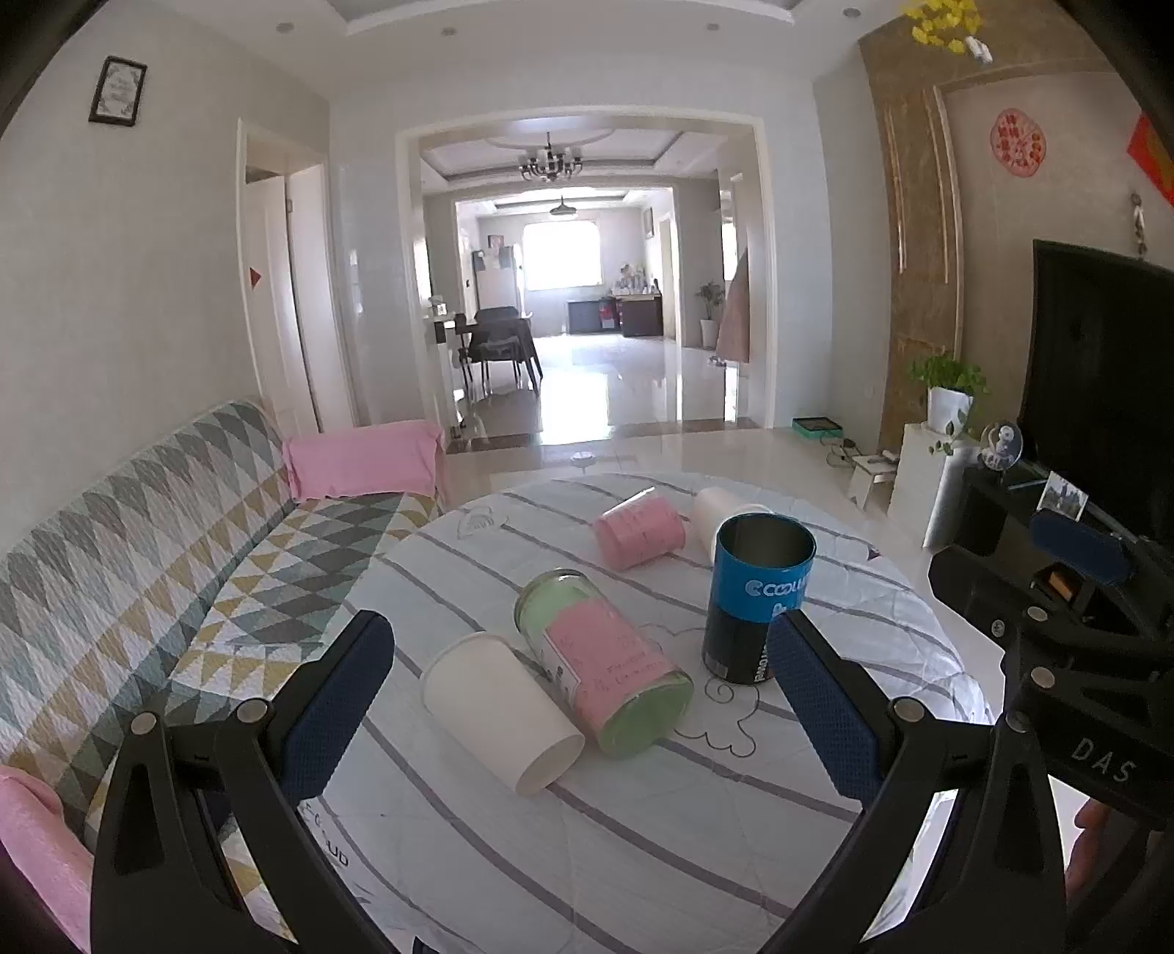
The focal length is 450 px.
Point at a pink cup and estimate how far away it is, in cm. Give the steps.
Position in the image: (639, 529)
Edge pixels: (597, 544), (679, 514)
Apparent span = √((679 - 597)² + (544 - 514)²) = 87 px
True span ≈ 8.2 cm
Depth = focal length · true span / apparent span = 450 · 8.2 / 87 = 42.4 cm
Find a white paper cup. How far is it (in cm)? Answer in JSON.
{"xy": [500, 709], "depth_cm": 22.4}
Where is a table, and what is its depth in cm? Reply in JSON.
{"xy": [661, 845], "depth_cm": 18.3}
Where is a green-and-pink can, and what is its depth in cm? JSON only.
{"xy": [606, 661], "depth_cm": 24.7}
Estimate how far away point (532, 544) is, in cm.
47.7
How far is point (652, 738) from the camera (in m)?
0.247
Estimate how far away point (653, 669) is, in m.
0.237
